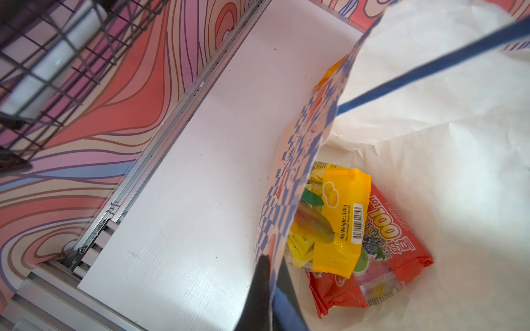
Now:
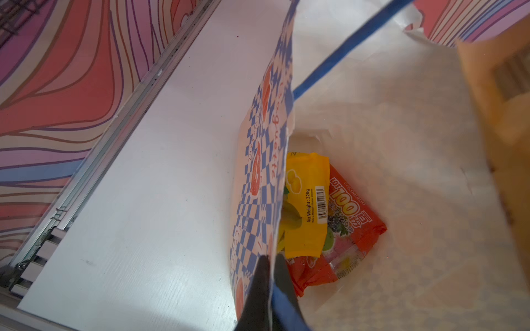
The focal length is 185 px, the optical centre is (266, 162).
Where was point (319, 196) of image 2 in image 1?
[356, 214]
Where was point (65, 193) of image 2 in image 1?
[118, 189]
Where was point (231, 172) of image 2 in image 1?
[263, 180]
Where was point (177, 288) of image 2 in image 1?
[207, 289]
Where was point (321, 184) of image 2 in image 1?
[360, 203]
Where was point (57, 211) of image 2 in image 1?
[111, 205]
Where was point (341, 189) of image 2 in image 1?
[381, 210]
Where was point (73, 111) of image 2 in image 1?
[130, 119]
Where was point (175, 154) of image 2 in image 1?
[212, 160]
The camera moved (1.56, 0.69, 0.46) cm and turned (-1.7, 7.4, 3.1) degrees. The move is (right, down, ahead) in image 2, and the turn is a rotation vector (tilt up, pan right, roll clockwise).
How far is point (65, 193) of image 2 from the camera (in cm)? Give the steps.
Match in image 1: (118, 189)
Lens distortion: small
With the camera's turn undone = (118, 189) rotated by (1.7, -7.4, -3.1) degrees = (77, 196)
Shift in x = 77 - 65 = 12 px
Pixels from centre = 77 - 266 = -189 px
Depth = (focal length * move right - pixels from centre * move ahead) / shift = (185 * 1.56 - (-189) * 0.46) / 12 = (288.6 - (-86.94)) / 12 = 375.54 / 12 = 31.3 cm
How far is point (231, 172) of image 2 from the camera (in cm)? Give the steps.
Match in image 1: (263, 180)
Lens distortion: small
With the camera's turn undone = (263, 180) rotated by (1.7, -7.4, -3.1) degrees = (240, 175)
Shift in x = 240 - 231 = 9 px, too small to triangulate
Depth by eye ~ 34.3 cm
